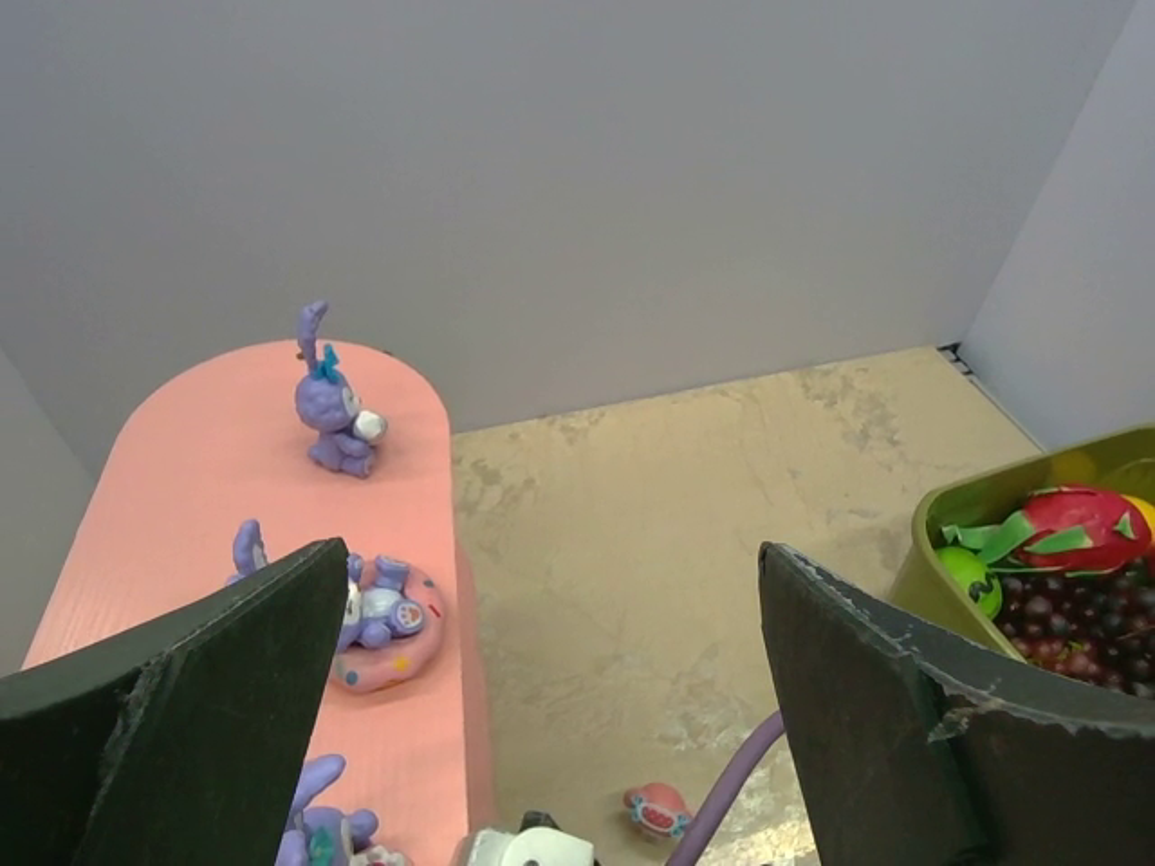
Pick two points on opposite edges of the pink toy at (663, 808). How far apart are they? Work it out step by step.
Physical size ≈ 4.3 cm
Edge pixels: (636, 824), (683, 797)
Apparent size = √((683 − 636)² + (824 − 797)²) = 54 px
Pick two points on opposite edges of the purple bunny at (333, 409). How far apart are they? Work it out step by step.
Physical size ≈ 7.9 cm
Edge pixels: (298, 338), (366, 476)
Apparent size = √((366 − 298)² + (476 − 338)²) = 154 px
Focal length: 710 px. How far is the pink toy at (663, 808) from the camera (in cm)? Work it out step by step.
Depth = focal length × physical size ÷ apparent size = 710 × 4.3 ÷ 54 = 56.5 cm
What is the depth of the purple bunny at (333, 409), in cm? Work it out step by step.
Depth = focal length × physical size ÷ apparent size = 710 × 7.9 ÷ 154 = 36.4 cm
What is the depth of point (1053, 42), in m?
0.760
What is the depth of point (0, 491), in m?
0.619
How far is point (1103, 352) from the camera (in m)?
0.866
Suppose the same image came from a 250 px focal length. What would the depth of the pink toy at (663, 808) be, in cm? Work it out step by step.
Depth = focal length × physical size ÷ apparent size = 250 × 4.3 ÷ 54 = 19.9 cm
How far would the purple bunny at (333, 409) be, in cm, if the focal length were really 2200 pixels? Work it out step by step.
Depth = focal length × physical size ÷ apparent size = 2200 × 7.9 ÷ 154 = 112.9 cm
